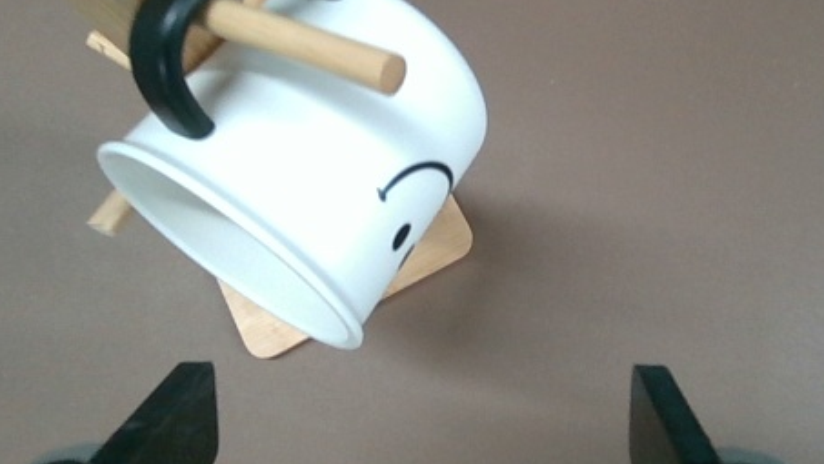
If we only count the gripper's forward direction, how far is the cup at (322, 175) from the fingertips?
Around 30mm to go.
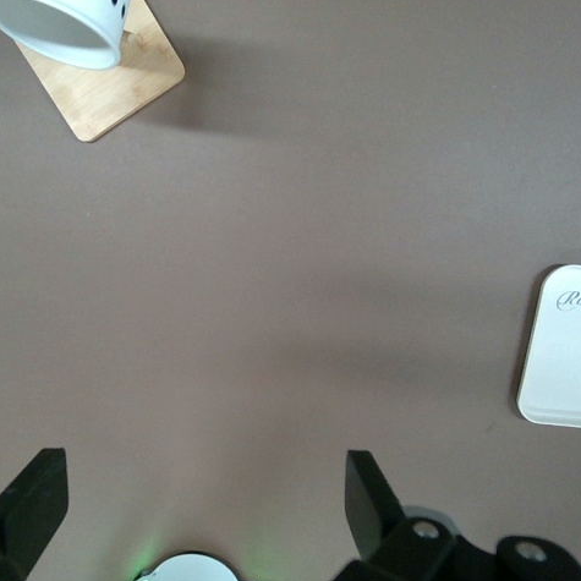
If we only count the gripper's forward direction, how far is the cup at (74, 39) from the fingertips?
Around 235mm to go.
